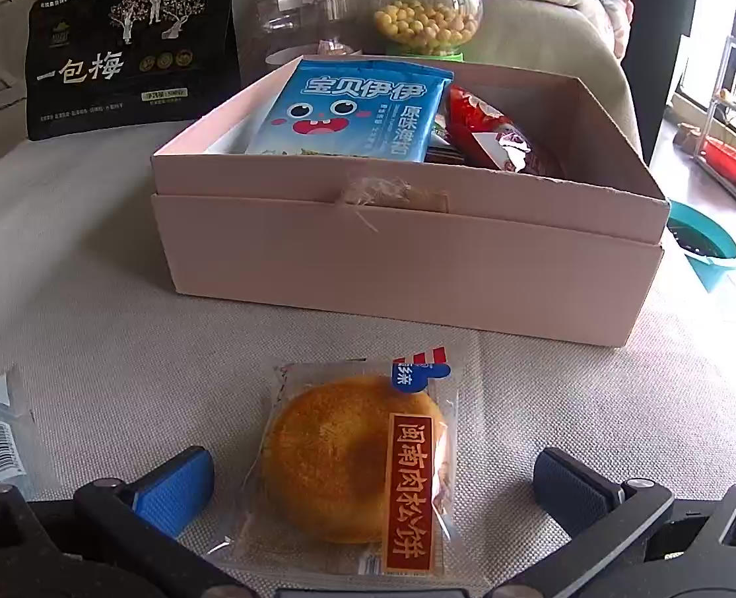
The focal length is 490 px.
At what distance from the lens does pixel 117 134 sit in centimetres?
40.4

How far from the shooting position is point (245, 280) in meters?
0.202

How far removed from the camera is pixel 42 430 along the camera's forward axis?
15.2 centimetres

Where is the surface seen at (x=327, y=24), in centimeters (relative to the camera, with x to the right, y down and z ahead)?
(-3.1, -20.9, 33.1)

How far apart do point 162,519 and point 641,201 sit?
0.169 metres

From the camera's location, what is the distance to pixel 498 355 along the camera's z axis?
0.604 ft

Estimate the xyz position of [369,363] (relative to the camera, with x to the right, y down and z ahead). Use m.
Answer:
(0.000, 0.024, 0.182)

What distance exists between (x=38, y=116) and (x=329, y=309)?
1.444 ft

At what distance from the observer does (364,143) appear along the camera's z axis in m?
0.221

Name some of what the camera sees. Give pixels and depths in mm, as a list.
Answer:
- red-lidded jar [306, 4]: 327 mm
- open pink box [399, 235]: 174 mm
- wrapped round golden pastry [346, 459]: 127 mm
- blue seaweed pack [352, 109]: 237 mm
- red packet [492, 136]: 242 mm
- black plum bag [128, 50]: 391 mm

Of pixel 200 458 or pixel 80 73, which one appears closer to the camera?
pixel 200 458

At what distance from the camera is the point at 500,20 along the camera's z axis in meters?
0.369

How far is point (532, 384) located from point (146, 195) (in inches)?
10.35

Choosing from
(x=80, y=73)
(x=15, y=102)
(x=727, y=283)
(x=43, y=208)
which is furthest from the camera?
(x=727, y=283)

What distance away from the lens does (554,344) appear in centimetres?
18.9

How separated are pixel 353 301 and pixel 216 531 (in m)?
0.104

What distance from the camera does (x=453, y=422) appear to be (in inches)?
6.31

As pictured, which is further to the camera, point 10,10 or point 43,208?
point 10,10
